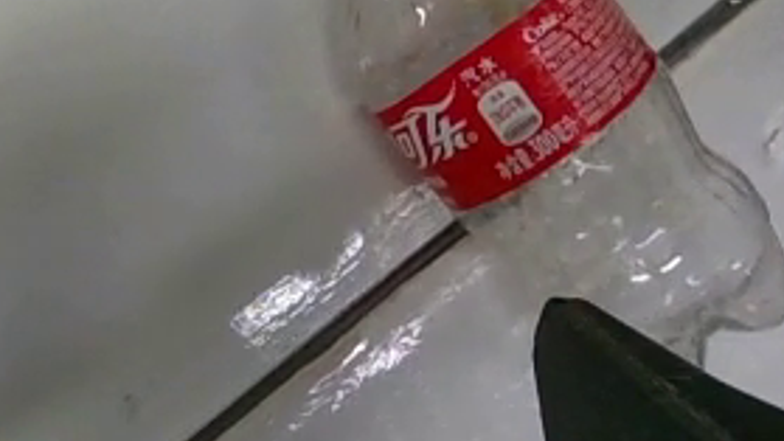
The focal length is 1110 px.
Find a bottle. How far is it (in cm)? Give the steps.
Position in the image: (484, 40)
Edges: (414, 167), (618, 3)
Size in pixels = sqrt((618 - 414)^2 + (167 - 3)^2) = 262 px
Physical size ≈ 5.8 cm
Depth = focal length * physical size / size in pixels = 1110 * 5.8 / 262 = 24.6 cm
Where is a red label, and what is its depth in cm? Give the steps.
Position in the image: (566, 68)
Edges: (425, 170), (624, 19)
Size in pixels = sqrt((624 - 425)^2 + (170 - 19)^2) = 250 px
Physical size ≈ 5.5 cm
Depth = focal length * physical size / size in pixels = 1110 * 5.5 / 250 = 24.4 cm
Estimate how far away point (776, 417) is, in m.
0.098
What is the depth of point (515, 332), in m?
0.296
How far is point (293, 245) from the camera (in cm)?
27.0
